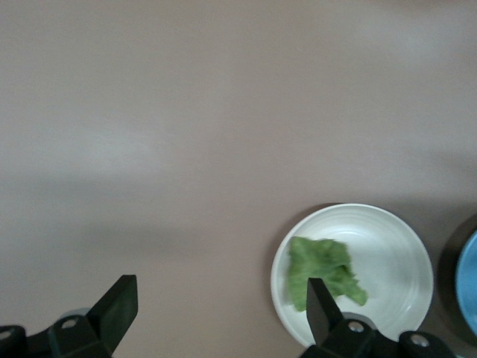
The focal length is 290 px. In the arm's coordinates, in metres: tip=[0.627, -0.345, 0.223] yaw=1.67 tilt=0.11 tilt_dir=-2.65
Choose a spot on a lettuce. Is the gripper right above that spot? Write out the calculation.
Lettuce: at (323, 259)
Where the gripper would land: (240, 230)
Error right in the image ~ 0.103 m
Error up in the image ~ -0.032 m
Image right, in the arm's axes = (cos(yaw), sin(yaw)) = (cos(1.67), sin(1.67)) = (-0.099, 0.995)
Image up, in the arm's axes = (-sin(yaw), cos(yaw)) = (-0.995, -0.099)
Move = error right * image right + error up * image up = 0.103 * (-0.099, 0.995) + (-0.032) * (-0.995, -0.099) = (0.022, 0.106) m
Goal = tip + move = (0.627, -0.345) + (0.022, 0.106) = (0.649, -0.239) m
Distance to move = sqrt(0.022**2 + 0.106**2) = 0.108 m
Lined up (within 0.02 m)? 0.108 >= 0.02, so no
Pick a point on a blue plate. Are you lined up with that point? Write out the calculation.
Blue plate: at (466, 272)
Where the gripper would land: (240, 230)
Error right in the image ~ 0.277 m
Error up in the image ~ -0.052 m
Image right, in the arm's axes = (cos(yaw), sin(yaw)) = (cos(1.67), sin(1.67)) = (-0.099, 0.995)
Image up, in the arm's axes = (-sin(yaw), cos(yaw)) = (-0.995, -0.099)
Move = error right * image right + error up * image up = 0.277 * (-0.099, 0.995) + (-0.052) * (-0.995, -0.099) = (0.024, 0.281) m
Goal = tip + move = (0.627, -0.345) + (0.024, 0.281) = (0.651, -0.064) m
Distance to move = sqrt(0.024**2 + 0.281**2) = 0.282 m
Lined up (within 0.02 m)? 0.282 >= 0.02, so no
